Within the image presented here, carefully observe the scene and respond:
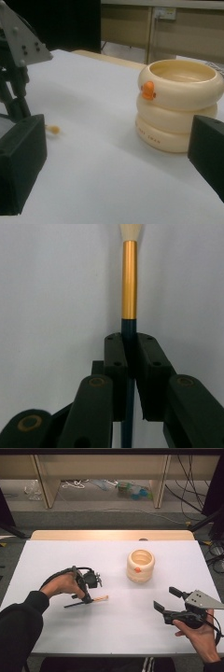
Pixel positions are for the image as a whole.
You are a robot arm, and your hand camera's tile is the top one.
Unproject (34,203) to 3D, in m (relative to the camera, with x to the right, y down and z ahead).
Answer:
(-0.083, 0.098, 0.211)

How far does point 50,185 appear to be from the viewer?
23.2 centimetres

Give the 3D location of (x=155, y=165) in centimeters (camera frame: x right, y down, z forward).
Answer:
(5.4, 6.8, 26.0)

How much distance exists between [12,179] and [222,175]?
0.258 feet

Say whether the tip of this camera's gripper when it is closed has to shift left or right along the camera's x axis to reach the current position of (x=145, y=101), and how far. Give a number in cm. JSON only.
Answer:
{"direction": "right", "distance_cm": 4.0}

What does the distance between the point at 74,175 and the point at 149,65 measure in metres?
0.171

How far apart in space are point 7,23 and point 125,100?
0.241 m

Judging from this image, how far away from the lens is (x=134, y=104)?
38.1 centimetres

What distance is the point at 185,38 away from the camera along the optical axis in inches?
63.25

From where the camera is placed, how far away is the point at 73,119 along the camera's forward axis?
340 mm

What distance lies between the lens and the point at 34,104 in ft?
1.246

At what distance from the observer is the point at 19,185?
6.8 centimetres

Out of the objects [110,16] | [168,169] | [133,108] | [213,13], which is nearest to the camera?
[168,169]

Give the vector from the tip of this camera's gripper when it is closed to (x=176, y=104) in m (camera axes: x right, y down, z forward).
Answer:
(0.072, -0.014, 0.122)

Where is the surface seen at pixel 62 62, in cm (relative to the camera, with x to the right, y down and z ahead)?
(-13.9, -13.9, 56.5)

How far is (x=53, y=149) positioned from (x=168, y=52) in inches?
65.32

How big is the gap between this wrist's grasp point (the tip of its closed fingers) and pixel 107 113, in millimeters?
245

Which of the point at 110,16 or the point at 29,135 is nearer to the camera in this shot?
the point at 29,135

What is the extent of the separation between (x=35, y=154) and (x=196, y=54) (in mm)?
1752

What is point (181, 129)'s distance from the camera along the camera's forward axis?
25.0cm

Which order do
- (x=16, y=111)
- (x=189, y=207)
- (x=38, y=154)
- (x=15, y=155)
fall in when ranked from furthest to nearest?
(x=16, y=111) → (x=189, y=207) → (x=38, y=154) → (x=15, y=155)

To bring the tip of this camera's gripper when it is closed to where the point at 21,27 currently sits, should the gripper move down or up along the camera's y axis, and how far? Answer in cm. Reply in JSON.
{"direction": "up", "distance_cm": 10.8}

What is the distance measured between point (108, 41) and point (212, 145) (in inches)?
80.76

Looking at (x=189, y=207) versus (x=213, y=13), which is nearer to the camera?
(x=189, y=207)

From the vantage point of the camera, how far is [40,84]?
454 mm

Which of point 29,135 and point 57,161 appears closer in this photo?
point 29,135

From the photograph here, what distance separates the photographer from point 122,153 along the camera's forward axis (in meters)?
0.276
